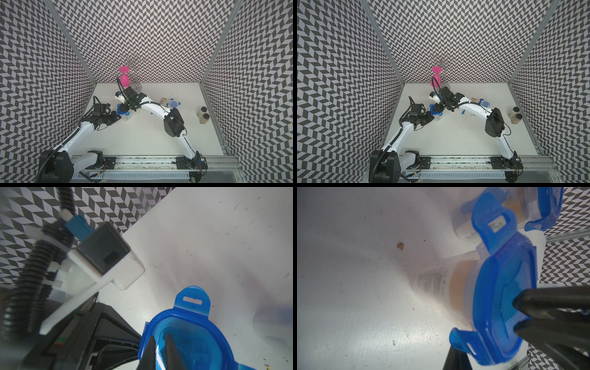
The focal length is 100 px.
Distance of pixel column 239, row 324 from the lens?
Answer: 7.5 inches
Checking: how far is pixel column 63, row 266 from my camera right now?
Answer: 2.9 inches
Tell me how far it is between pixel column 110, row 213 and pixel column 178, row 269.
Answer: 12.0 inches
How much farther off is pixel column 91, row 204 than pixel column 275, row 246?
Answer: 4.7 inches
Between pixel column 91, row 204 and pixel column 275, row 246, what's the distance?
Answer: 18.7 inches
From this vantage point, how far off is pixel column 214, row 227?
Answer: 10.0 inches
